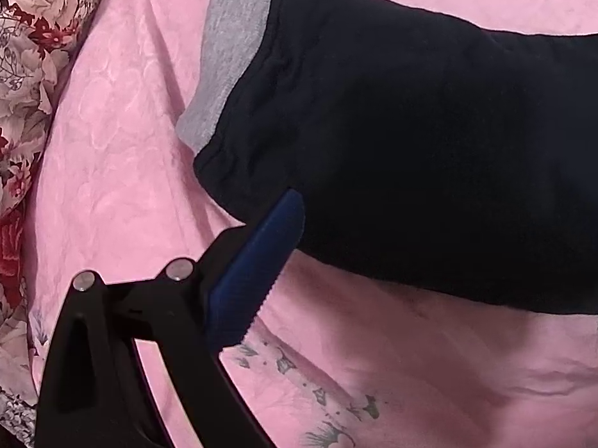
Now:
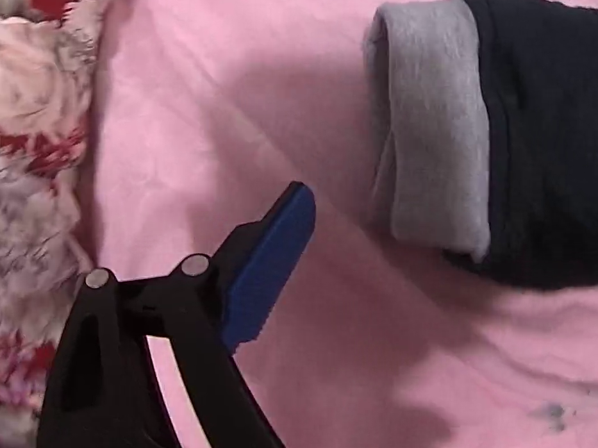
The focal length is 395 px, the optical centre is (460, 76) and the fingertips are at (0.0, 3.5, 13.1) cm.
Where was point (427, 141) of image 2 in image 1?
[206, 73]
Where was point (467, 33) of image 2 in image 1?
[261, 7]
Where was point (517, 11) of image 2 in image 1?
out of view
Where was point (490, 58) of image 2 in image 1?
[272, 28]
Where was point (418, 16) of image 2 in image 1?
out of view
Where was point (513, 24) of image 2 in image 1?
[295, 5]
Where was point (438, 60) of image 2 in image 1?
[232, 20]
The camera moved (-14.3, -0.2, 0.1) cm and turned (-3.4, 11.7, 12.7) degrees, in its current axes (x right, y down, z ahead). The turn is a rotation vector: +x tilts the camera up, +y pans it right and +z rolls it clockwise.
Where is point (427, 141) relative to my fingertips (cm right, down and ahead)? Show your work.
Match in image 1: (206, 73)
Lens distortion: too large to triangulate
Depth ≈ 13.8 cm
Right of the camera = (x - centre x) × depth / focal length = (427 - 460) × 13.8 / 395 = -1.2 cm
Down from the camera = (y - centre y) × depth / focal length = (141 - 76) × 13.8 / 395 = 2.3 cm
Offset = (right, down, depth) - fingertips = (-1.2, 2.3, 13.8) - (0.0, 3.5, 13.1) = (-1.2, -1.2, 0.7) cm
If I closed now, would that point be between the fingertips? maybe
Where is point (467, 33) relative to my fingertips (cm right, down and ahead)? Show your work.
Match in image 1: (261, 7)
Lens distortion: too large to triangulate
Depth ≈ 15.2 cm
Right of the camera = (x - centre x) × depth / focal length = (467 - 460) × 15.2 / 395 = 0.3 cm
Down from the camera = (y - centre y) × depth / focal length = (33 - 76) × 15.2 / 395 = -1.7 cm
Offset = (right, down, depth) - fingertips = (0.3, -1.7, 15.2) - (0.0, 3.5, 13.1) = (0.3, -5.2, 2.1) cm
If I closed now, would that point be between the fingertips? no
